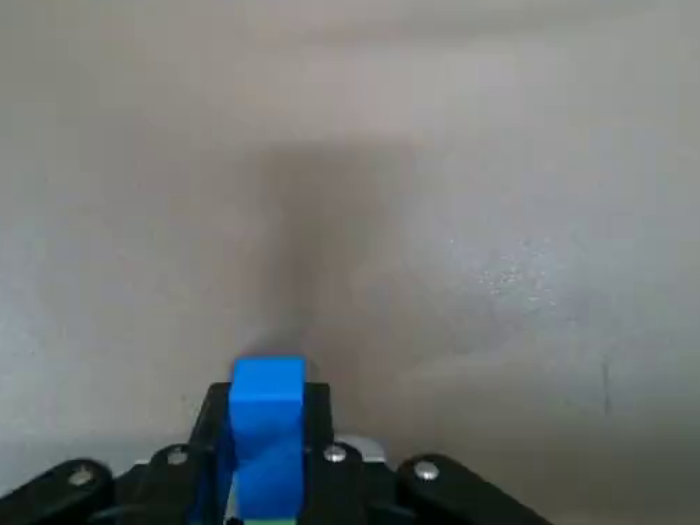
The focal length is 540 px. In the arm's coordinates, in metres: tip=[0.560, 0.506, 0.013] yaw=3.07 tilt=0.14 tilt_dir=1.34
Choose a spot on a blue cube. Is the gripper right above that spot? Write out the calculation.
Blue cube: pixel (268, 398)
Spot straight below the gripper: (273, 406)
Offset right in the image ≈ 0.001 m
Offset up in the image ≈ 0.015 m
Image right, in the arm's axes = (cos(yaw), sin(yaw)) = (cos(3.07), sin(3.07)) = (-0.997, 0.072)
Image up, in the arm's axes = (-sin(yaw), cos(yaw)) = (-0.072, -0.997)
Move = offset right × image right + offset up × image up = 0.001 × (-0.997, 0.072) + 0.015 × (-0.072, -0.997) = (-0.002, -0.015) m
Target = tip + move = (0.560, 0.506) + (-0.002, -0.015) = (0.558, 0.491) m
Distance to move = √((-0.002)² + (-0.015)²) = 0.015 m
Lined up (within 0.02 m)? 0.015 < 0.02, so yes
